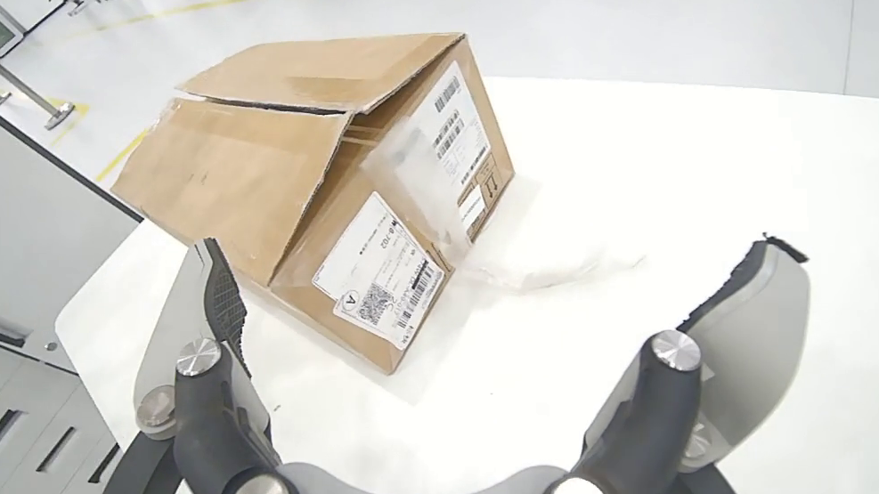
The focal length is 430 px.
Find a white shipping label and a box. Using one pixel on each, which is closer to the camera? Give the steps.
White shipping label: pixel (383, 281), depth ≈ 33.4 cm
Box: pixel (343, 170), depth ≈ 29.3 cm
Comparison: 29.3 < 33.4
Closer: box
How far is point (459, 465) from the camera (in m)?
0.307
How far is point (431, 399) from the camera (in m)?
0.343
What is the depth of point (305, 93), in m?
0.367
